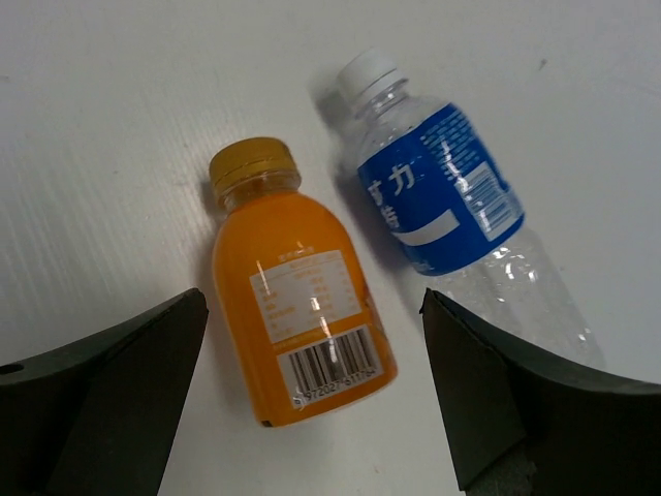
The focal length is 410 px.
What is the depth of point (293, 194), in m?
0.169
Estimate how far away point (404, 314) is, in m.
0.240
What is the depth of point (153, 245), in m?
0.190
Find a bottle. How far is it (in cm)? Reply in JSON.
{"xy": [313, 348], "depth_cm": 14.5}
